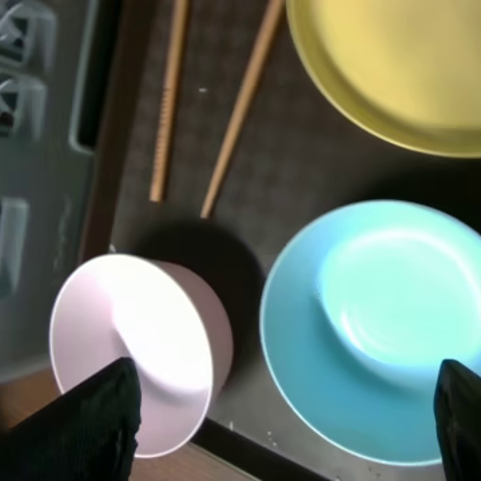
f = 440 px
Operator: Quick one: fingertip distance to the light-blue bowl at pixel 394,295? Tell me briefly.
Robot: About 15.4 cm straight-line.
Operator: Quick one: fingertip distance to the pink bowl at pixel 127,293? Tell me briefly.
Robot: About 23.2 cm straight-line.
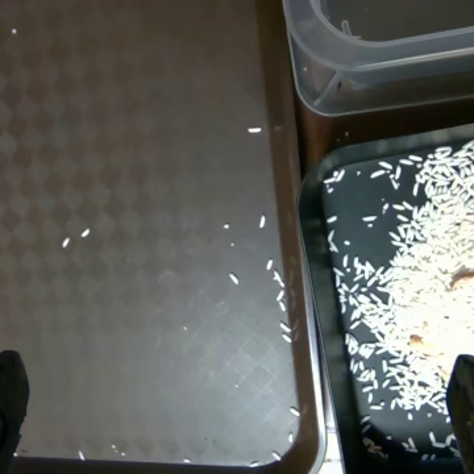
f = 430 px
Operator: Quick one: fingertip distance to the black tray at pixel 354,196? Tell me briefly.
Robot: About 14.4 cm straight-line.
